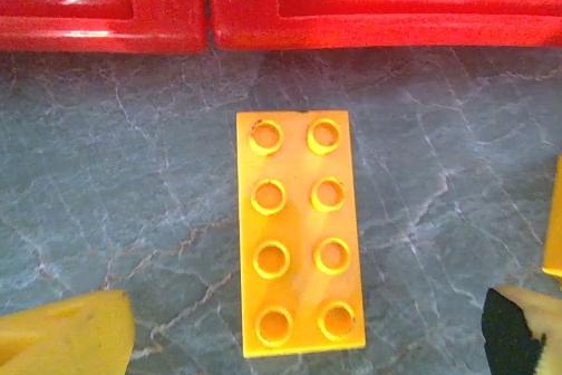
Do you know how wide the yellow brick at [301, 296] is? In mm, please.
31 mm.

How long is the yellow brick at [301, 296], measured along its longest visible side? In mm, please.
62 mm.

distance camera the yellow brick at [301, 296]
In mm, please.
113 mm.

